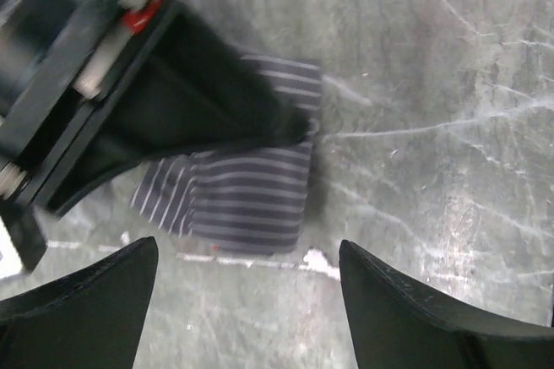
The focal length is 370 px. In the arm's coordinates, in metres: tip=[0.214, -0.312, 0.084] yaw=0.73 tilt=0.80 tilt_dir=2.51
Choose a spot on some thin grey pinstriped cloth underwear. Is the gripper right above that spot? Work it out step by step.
Thin grey pinstriped cloth underwear: pixel (225, 198)
Where the gripper would land: (265, 232)
Error right in the picture ≈ -0.021 m
Error up in the picture ≈ 0.017 m
Picture right, in the arm's axes = (cos(yaw), sin(yaw)) = (cos(0.73), sin(0.73)) = (0.745, 0.667)
Picture up, in the arm's axes = (-sin(yaw), cos(yaw)) = (-0.667, 0.745)
Move = error right × picture right + error up × picture up = -0.021 × (0.745, 0.667) + 0.017 × (-0.667, 0.745) = (-0.027, -0.001) m
Target = tip + move = (0.214, -0.312) + (-0.027, -0.001) = (0.187, -0.313) m
Length of the move = √((-0.027)² + (-0.001)²) = 0.027 m
Lined up (within 0.02 m)? 0.027 ≥ 0.02, so no
